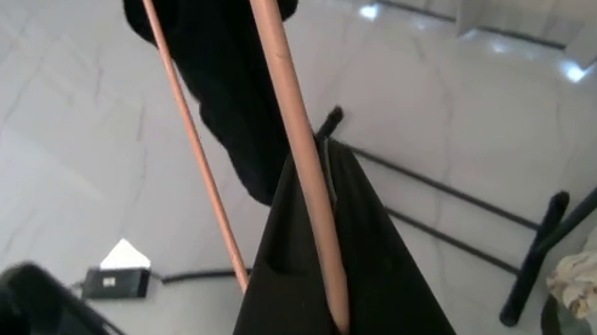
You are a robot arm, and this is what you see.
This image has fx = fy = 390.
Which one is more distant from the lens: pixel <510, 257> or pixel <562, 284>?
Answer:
pixel <510, 257>
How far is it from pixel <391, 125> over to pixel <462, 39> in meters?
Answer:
0.46
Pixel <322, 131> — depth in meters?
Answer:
1.36
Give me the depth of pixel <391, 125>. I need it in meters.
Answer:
1.36
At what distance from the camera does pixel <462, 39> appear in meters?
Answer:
1.48
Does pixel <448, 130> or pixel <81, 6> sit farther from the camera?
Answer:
pixel <81, 6>
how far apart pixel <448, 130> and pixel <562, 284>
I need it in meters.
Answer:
0.72
